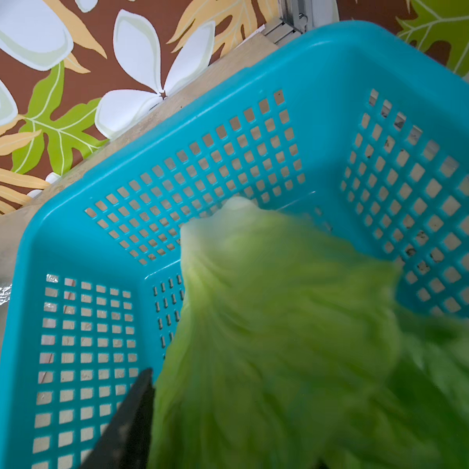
fingertips—the teal basket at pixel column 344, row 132 distance? [millimetres] A rough figure will do. Tell me briefly. Approximately 170 mm.
